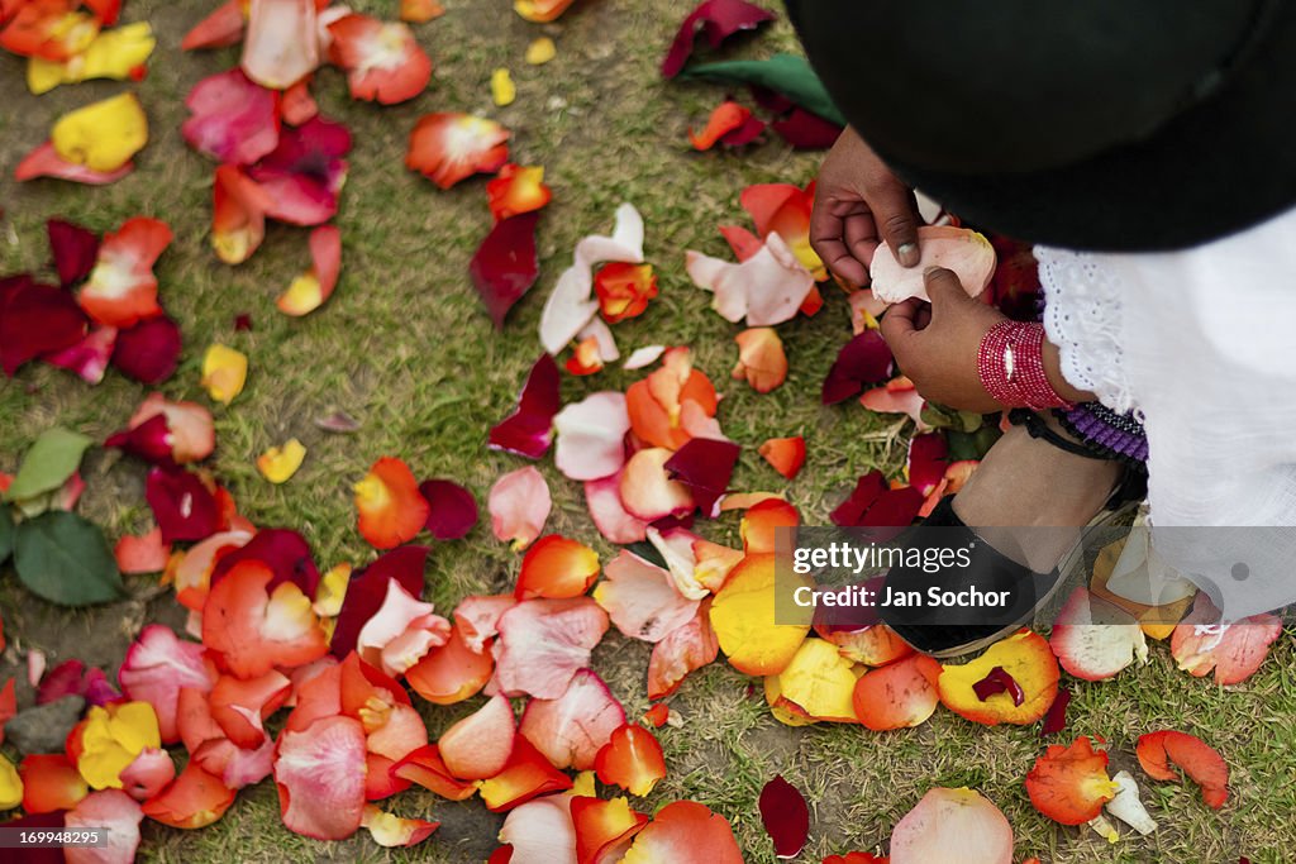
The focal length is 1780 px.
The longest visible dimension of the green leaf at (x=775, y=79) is 10 cm.
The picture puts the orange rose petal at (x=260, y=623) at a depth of 99 cm.
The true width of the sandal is 8 cm.
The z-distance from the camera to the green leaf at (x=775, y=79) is 108 cm.
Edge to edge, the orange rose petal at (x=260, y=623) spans 6 cm.
